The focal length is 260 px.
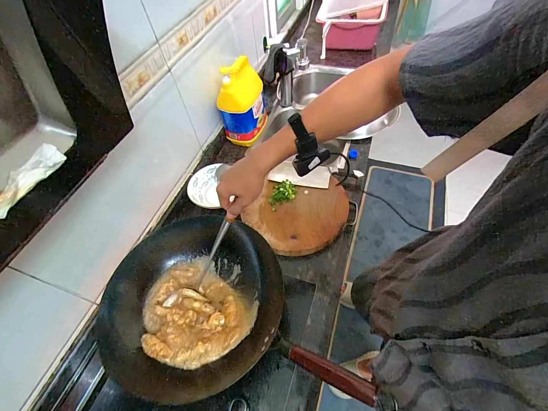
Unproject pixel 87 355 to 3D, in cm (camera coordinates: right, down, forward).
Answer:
(-46.5, 37.4, 66.1)

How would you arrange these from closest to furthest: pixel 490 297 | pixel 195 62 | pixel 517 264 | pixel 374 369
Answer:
1. pixel 517 264
2. pixel 490 297
3. pixel 374 369
4. pixel 195 62

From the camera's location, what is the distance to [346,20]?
1.466 metres

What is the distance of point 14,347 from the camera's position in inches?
23.16

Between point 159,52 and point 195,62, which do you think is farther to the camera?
point 195,62

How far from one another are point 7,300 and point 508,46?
35.95 inches

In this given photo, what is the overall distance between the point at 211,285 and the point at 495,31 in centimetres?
68.4

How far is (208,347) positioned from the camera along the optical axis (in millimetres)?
572

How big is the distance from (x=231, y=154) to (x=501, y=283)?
0.983 m

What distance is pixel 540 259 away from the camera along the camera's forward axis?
0.690ft

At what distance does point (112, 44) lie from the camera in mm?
580

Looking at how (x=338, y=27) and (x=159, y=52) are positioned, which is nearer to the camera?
(x=159, y=52)

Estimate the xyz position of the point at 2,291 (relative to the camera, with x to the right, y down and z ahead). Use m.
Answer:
(-0.573, 0.181, 0.559)

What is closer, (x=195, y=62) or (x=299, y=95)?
(x=195, y=62)

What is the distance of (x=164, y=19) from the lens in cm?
124.6

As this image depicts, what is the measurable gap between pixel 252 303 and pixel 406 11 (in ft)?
8.420

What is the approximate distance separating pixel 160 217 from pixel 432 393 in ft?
2.666

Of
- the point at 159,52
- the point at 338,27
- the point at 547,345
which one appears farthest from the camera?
the point at 338,27

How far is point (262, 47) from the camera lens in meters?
1.423

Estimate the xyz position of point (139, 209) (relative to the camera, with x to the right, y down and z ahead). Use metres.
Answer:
(-0.413, 0.014, 0.814)

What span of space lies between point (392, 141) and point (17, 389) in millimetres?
2249

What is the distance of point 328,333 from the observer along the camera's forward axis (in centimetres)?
68.6

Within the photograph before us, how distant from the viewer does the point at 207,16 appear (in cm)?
84.0
